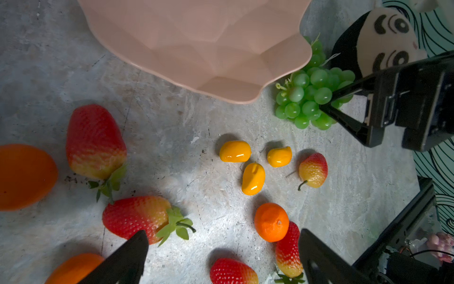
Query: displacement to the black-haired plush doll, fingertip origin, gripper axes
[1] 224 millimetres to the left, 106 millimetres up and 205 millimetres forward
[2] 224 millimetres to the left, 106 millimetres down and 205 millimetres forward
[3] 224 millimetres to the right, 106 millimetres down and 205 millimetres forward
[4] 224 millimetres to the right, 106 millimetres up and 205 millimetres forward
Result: [4] 224 millimetres to the right, 106 millimetres up and 205 millimetres forward
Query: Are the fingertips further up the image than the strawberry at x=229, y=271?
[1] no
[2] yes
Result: [2] yes
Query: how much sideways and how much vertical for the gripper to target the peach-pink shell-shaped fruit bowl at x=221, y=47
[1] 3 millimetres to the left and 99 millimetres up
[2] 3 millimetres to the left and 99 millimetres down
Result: [1] 3 millimetres to the left and 99 millimetres up
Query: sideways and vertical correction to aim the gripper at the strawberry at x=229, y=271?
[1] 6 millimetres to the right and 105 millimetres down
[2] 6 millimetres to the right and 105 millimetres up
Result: [1] 6 millimetres to the right and 105 millimetres down
